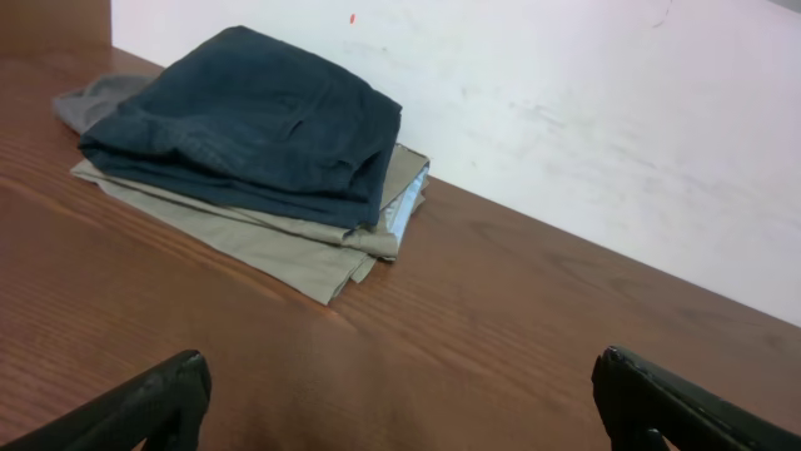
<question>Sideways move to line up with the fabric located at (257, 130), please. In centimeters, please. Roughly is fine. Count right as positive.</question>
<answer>-15</answer>
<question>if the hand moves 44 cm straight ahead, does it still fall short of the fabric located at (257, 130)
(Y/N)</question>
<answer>N</answer>
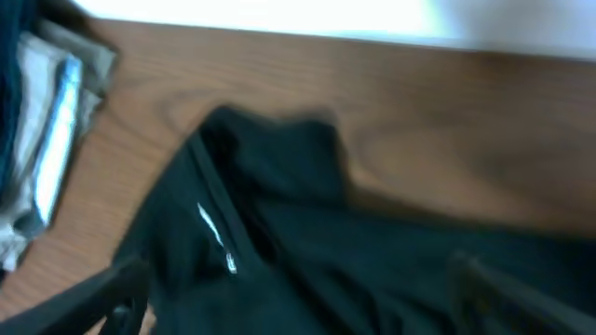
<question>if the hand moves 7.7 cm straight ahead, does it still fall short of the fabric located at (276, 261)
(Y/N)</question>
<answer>Y</answer>
